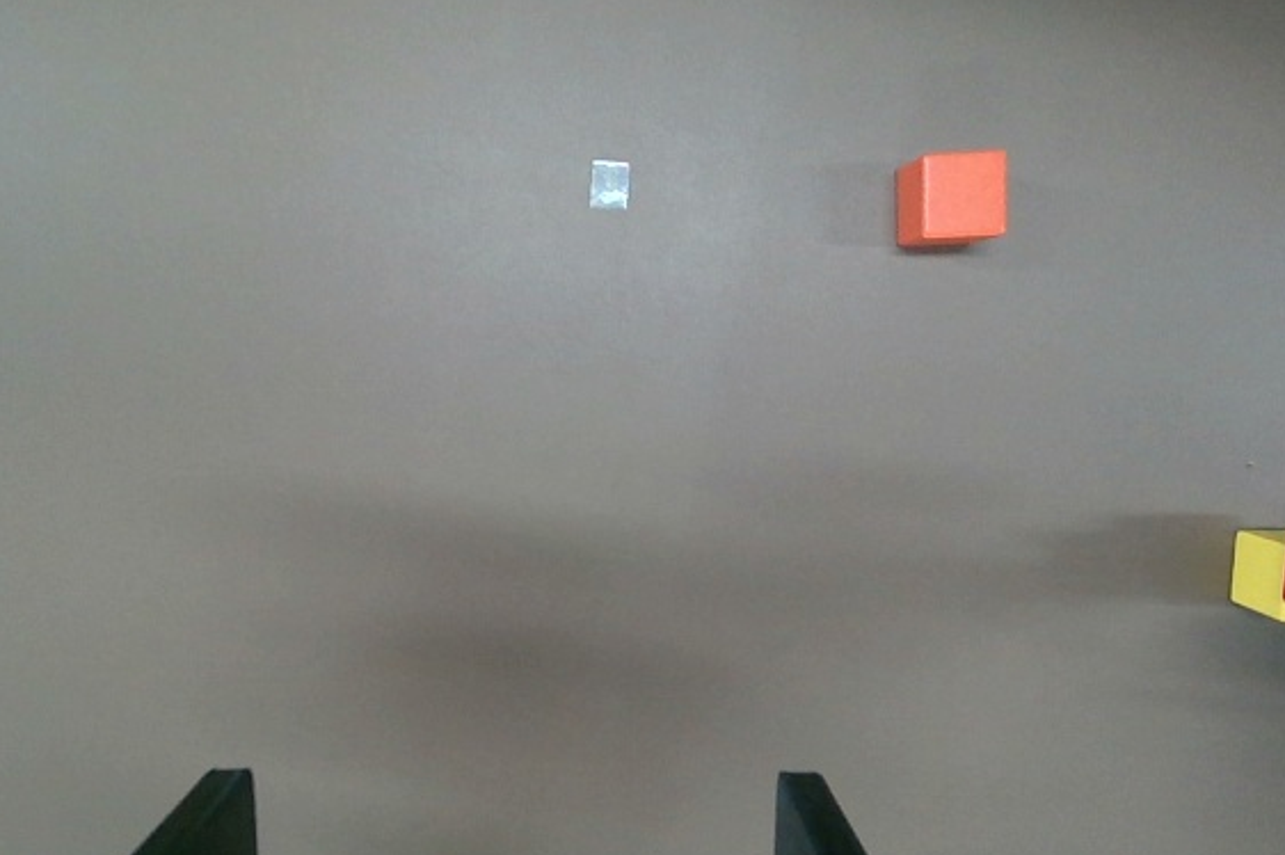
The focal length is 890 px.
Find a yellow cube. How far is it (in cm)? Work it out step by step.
Pixel: (1263, 570)
Edge pixels: (1264, 531), (1264, 613)
Size in the image = 613 - 531 = 82 px
Real size ≈ 5.3 cm
Distance from the camera = focal length × real size / size in the image = 890 × 5.3 / 82 = 57.5 cm
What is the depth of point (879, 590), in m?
0.604
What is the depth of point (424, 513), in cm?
60.5
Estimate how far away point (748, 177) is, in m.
0.568
